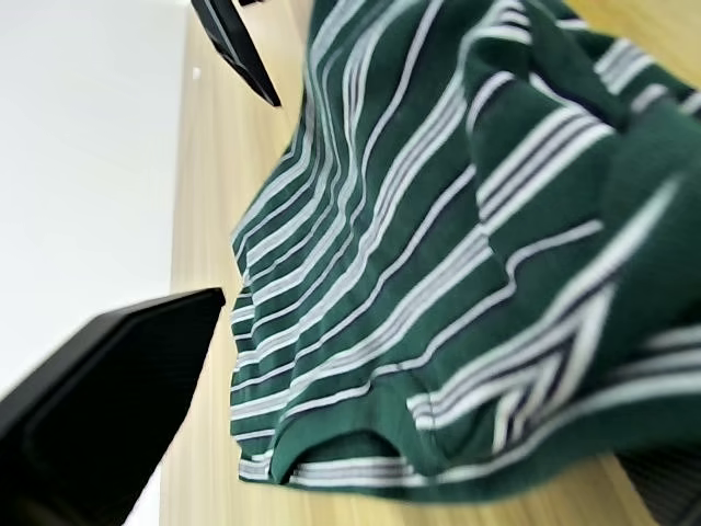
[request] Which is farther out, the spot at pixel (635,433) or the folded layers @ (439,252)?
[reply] The folded layers @ (439,252)
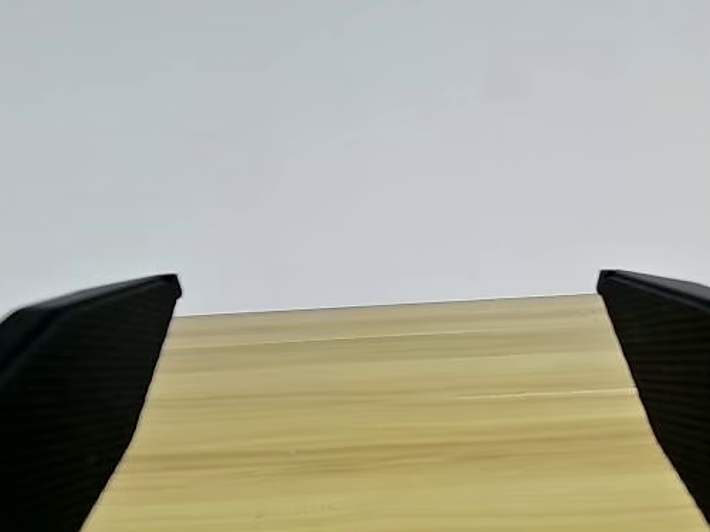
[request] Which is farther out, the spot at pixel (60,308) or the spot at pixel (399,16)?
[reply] The spot at pixel (399,16)
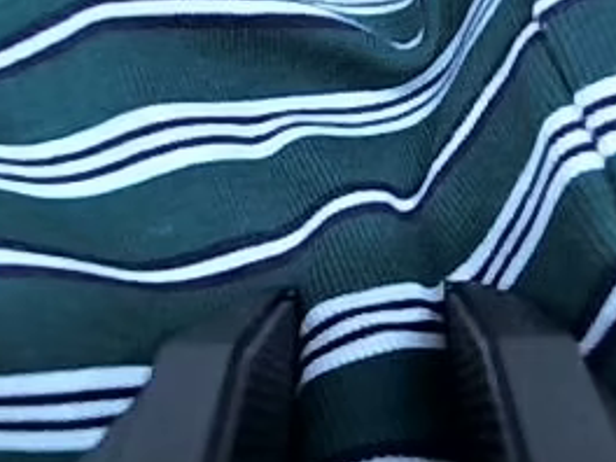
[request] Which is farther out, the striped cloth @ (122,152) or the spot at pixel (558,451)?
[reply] The striped cloth @ (122,152)
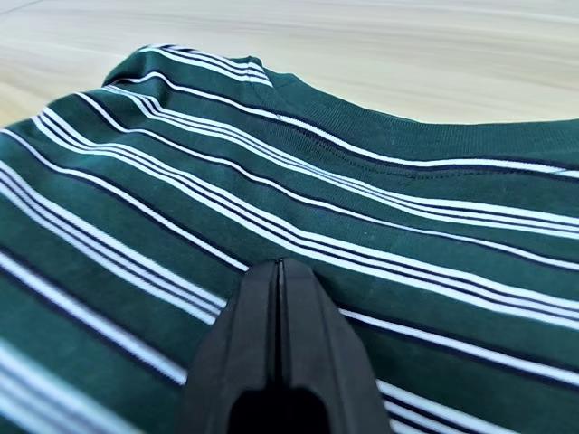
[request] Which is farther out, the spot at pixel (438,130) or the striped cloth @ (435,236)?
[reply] The spot at pixel (438,130)
